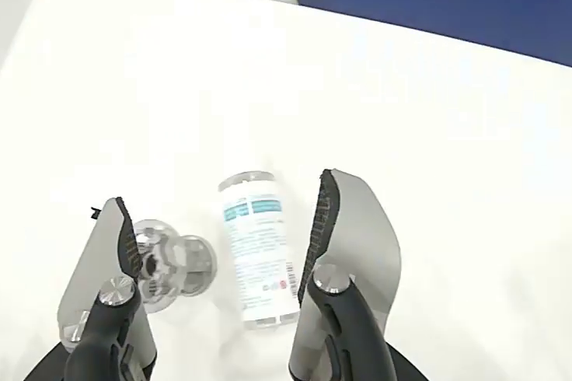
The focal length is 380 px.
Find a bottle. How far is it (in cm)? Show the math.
Location: (256, 259)
Edges: (245, 172), (270, 324)
Span in pixels = √((270 - 245)² + (324 - 172)²) = 154 px
Actual span ≈ 9.0 cm
Depth = focal length · actual span / span in pixels = 380 · 9.0 / 154 = 22.2 cm
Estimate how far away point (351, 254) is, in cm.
9.5
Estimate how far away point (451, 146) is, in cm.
22.2
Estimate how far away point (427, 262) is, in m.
0.216
